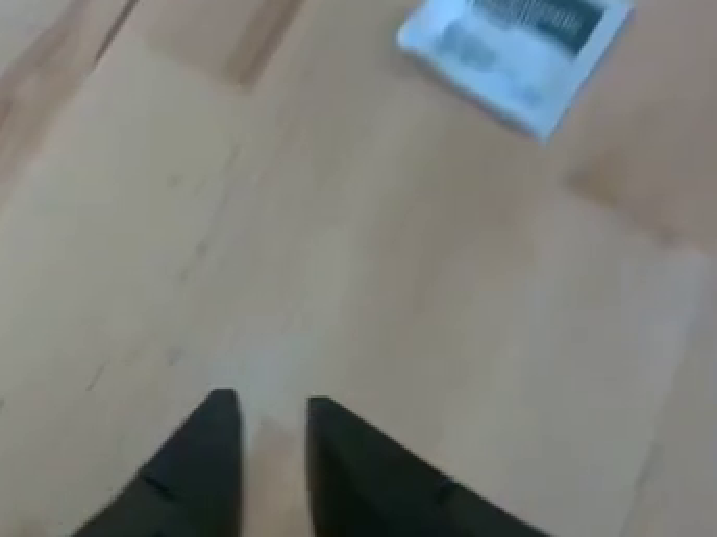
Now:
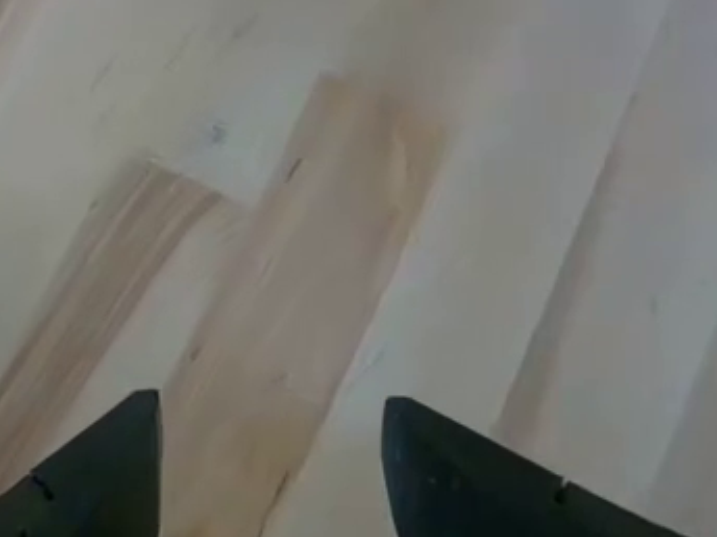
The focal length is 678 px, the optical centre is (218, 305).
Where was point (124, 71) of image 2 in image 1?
[21, 414]
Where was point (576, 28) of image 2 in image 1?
[573, 370]
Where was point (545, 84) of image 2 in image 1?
[537, 443]
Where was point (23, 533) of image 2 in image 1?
on the gripper
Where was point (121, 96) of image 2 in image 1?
[16, 446]
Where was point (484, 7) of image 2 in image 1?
[461, 341]
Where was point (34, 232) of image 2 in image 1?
out of view
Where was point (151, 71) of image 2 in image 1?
[54, 415]
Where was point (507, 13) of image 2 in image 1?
[489, 350]
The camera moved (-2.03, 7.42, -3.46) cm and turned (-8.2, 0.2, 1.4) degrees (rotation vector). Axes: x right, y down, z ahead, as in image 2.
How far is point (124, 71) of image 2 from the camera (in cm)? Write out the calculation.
Same point in image 1: (21, 414)
Lens distortion: small
Without the rotation = (21, 414) rotated by (8.2, -0.2, -1.4) degrees = (23, 321)
Disparity in y = 321 − 71 = 250 px
Pixels from centre = 321 − 305 = 16 px
Depth = (focal length × move down − pixels from centre × move ahead) ÷ disparity = (678 × 7.42 − 16 × (-3.46)) ÷ 250 = (5030.76 − (-55.36)) ÷ 250 = 5086.12 ÷ 250 = 20.3 cm
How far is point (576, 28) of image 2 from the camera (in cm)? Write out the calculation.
Same point in image 1: (573, 370)
Lens distortion: small
Without the rotation = (573, 370) rotated by (8.2, -0.2, -1.4) degrees = (569, 264)
Disparity in y = 264 − 28 = 236 px
Pixels from centre = 264 − 305 = -41 px
Depth = (focal length × move down − pixels from centre × move ahead) ÷ disparity = (678 × 7.42 − (-41) × (-3.46)) ÷ 236 = (5030.76 − 141.86) ÷ 236 = 4888.9 ÷ 236 = 20.7 cm
